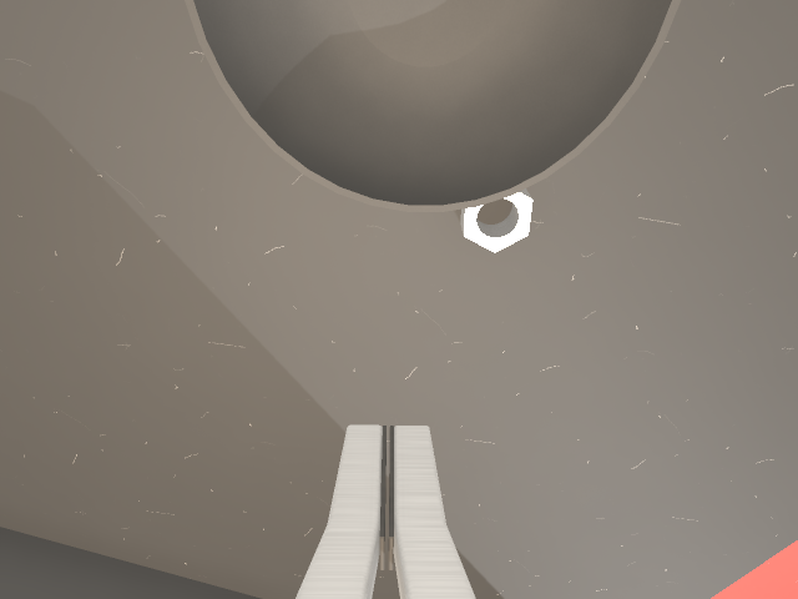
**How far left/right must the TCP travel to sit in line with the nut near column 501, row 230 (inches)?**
2.2 in right

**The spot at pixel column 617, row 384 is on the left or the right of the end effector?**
right

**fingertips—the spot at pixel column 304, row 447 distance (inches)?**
around 9.1 in

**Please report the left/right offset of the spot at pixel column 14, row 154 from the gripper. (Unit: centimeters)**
18.7 cm left

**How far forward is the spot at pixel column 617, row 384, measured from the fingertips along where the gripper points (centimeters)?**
around 14.6 cm

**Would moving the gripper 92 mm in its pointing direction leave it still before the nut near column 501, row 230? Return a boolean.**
true

